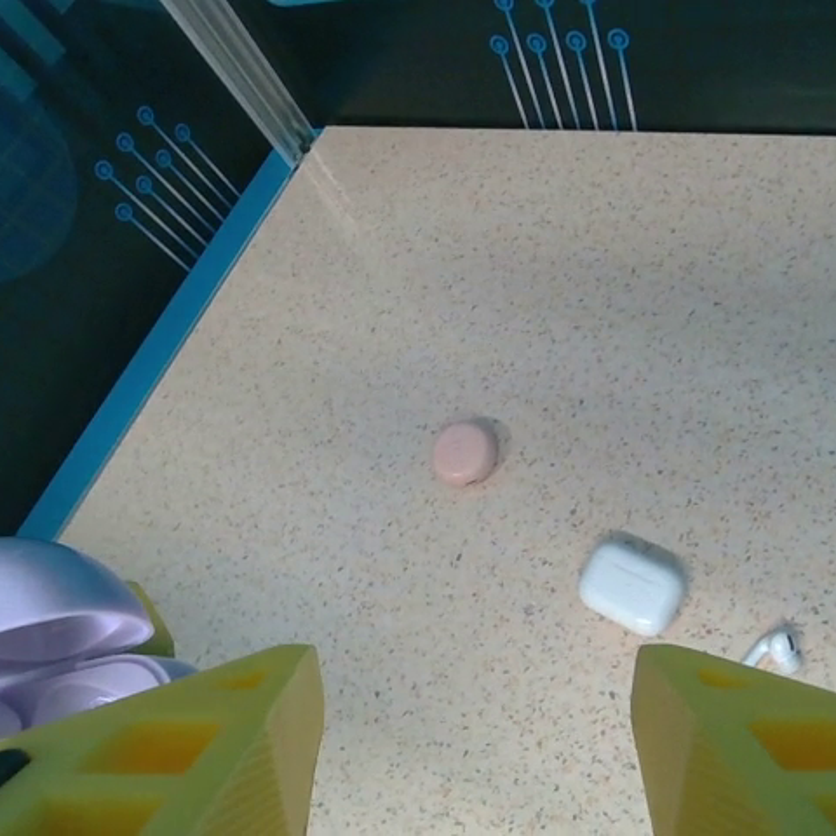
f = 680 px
Q1. Suppose you stand behind the camera facing the same way. Which shoulder, left or right, is the closed white case at (633, 584) closer to?
(1) left (2) right
A1. (2) right

Q2. A card covers exactly one half of the image, right or left. Which half must it be if the closed white case at (633, 584) is showing?
(1) right (2) left
A2. (2) left

